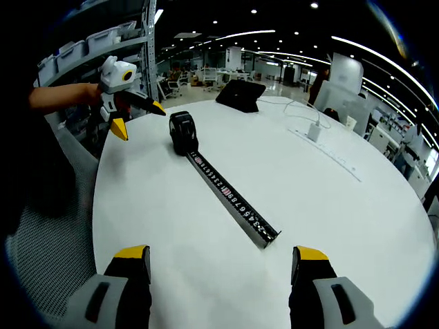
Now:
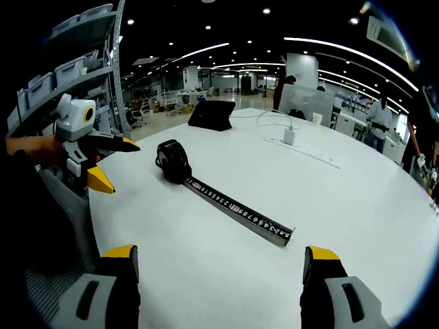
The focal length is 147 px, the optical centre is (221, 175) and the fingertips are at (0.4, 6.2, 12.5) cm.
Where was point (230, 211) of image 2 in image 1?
[220, 193]
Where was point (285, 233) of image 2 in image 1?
[268, 234]
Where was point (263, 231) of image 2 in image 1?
[245, 224]
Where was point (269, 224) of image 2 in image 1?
[255, 218]
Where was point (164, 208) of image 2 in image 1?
[163, 176]
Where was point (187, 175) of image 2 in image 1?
[193, 149]
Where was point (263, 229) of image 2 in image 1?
[247, 222]
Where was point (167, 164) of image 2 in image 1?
[175, 134]
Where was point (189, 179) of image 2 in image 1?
[193, 152]
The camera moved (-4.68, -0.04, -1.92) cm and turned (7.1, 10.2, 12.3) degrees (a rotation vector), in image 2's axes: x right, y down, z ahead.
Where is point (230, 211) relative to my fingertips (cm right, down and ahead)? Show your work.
Match in image 1: (220, 193)
Lens distortion: small
With the camera's turn undone = (220, 193) rotated by (-7.1, -10.2, -12.3) degrees = (199, 215)
Disparity in x = 199 - 230 = -31 px
Pixels from centre = 199 - 221 = -22 px
Depth = (focal length · move right - pixels from centre · move ahead) / disparity = (147 · (-4.68) - (-22) · (-1.92)) / (-31) = (-687.96 - 42.24) / (-31) = -730.2 / (-31) = 23.6 cm
Right of the camera = (x - centre x) · depth / focal length = (230 - 221) · 23.6 / 147 = 1.4 cm
Down from the camera = (y - centre y) · depth / focal length = (211 - 175) · 23.6 / 147 = 5.8 cm
From the fingertips = (right, down, depth) - fingertips = (1.4, 5.8, 23.6) - (0.4, 6.2, 12.5) = (1.0, -0.4, 11.1) cm
If I closed now, would that point be between the fingertips? no
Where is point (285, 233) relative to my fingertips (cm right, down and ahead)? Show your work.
Match in image 1: (268, 234)
Lens distortion: too large to triangulate
Depth ≈ 18.8 cm
Right of the camera ≈ 9.3 cm
Down from the camera ≈ 8.5 cm
From the fingertips = (right, down, depth) - fingertips = (9.3, 8.5, 18.8) - (0.4, 6.2, 12.5) = (8.9, 2.3, 6.3) cm
If I closed now, would that point be between the fingertips? no
